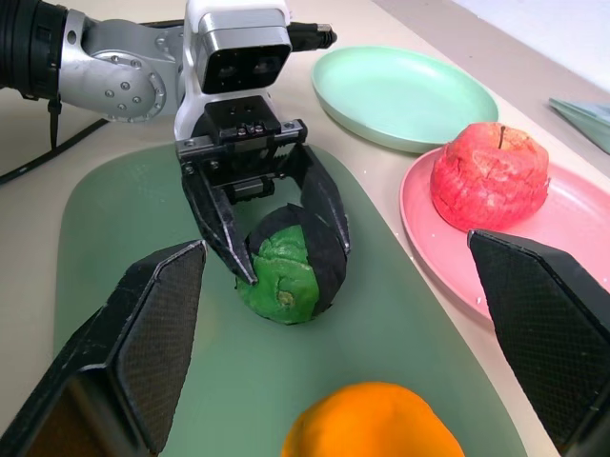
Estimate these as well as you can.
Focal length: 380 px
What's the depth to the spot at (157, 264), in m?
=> Approximately 0.077m
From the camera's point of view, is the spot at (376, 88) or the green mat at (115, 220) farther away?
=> The spot at (376, 88)
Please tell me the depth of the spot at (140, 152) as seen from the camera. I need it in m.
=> Approximately 0.294m
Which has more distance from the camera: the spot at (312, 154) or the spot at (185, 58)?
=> The spot at (312, 154)
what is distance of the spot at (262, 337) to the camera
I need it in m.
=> Approximately 0.203m
